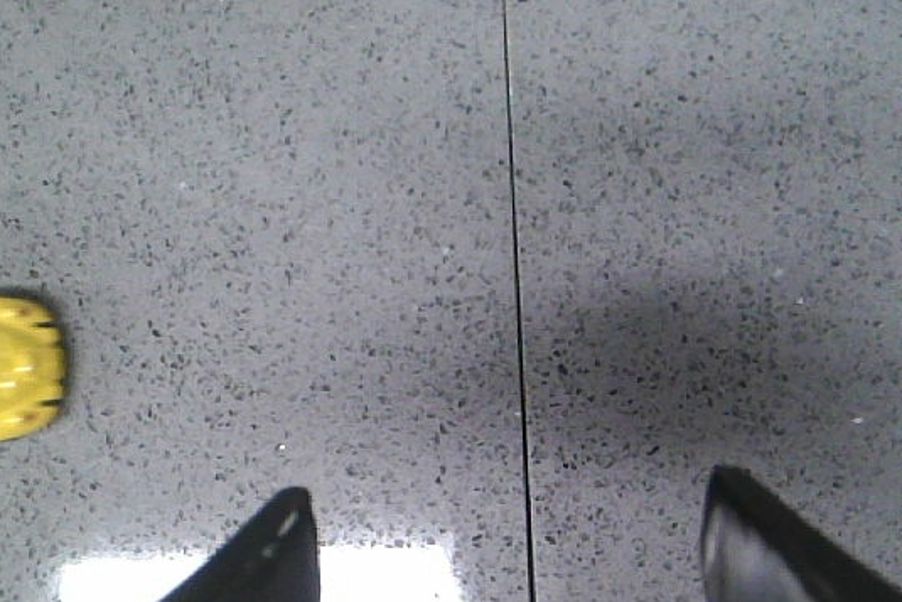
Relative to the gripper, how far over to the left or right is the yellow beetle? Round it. Left: 16 centimetres
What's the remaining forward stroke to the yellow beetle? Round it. Approx. 14 centimetres
